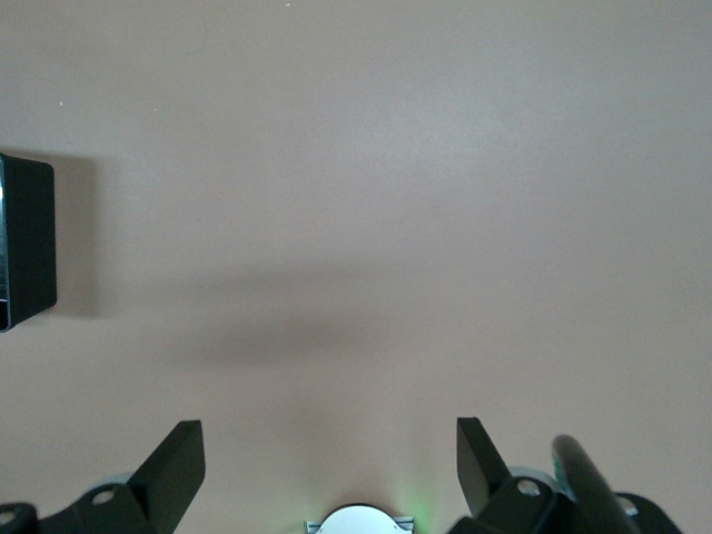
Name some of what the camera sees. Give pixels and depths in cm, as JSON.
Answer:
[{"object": "box", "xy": [25, 239], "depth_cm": 58.8}]

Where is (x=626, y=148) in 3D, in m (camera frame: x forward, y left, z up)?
(0.615, -0.386, 0.173)

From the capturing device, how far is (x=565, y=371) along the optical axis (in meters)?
0.677

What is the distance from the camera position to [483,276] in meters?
0.654

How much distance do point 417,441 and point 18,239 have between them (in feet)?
2.150

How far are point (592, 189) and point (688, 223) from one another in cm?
15.3

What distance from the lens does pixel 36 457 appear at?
2.408 ft

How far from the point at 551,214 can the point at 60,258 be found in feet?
2.482

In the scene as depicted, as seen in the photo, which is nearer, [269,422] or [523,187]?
[523,187]

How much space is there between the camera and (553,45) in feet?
1.947

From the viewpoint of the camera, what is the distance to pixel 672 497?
711mm

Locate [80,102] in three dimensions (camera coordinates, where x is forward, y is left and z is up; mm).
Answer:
(627, 409, 244)

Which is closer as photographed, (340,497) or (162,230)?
(162,230)

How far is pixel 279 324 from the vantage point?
678mm

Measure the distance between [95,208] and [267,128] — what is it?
295mm

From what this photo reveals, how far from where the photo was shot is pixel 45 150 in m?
0.641

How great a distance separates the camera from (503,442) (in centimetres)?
70.2

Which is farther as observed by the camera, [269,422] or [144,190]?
[269,422]
